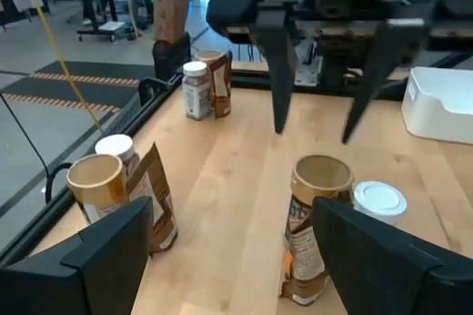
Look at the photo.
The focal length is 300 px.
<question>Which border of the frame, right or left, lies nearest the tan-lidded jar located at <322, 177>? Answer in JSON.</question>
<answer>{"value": "right"}</answer>
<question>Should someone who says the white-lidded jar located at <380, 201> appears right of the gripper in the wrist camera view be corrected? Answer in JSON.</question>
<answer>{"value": "no"}</answer>
